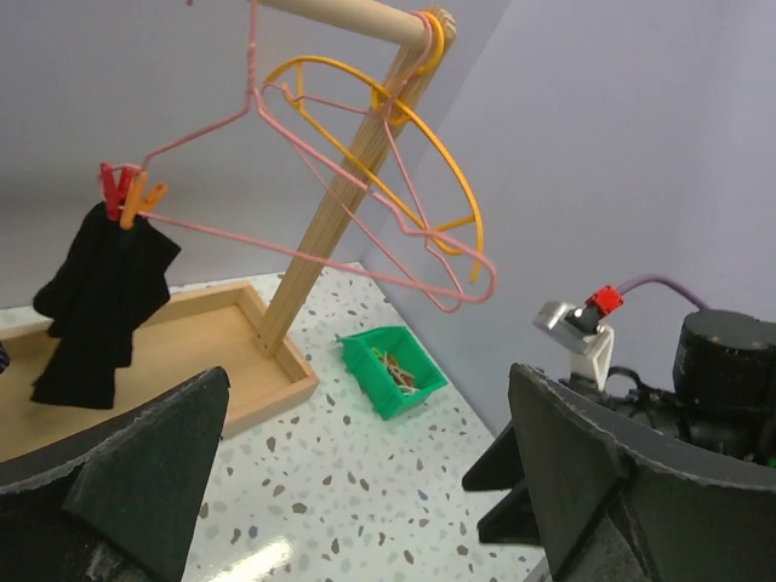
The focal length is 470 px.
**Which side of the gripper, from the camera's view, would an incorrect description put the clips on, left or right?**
Right

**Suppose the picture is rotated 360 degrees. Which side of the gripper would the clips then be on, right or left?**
Left

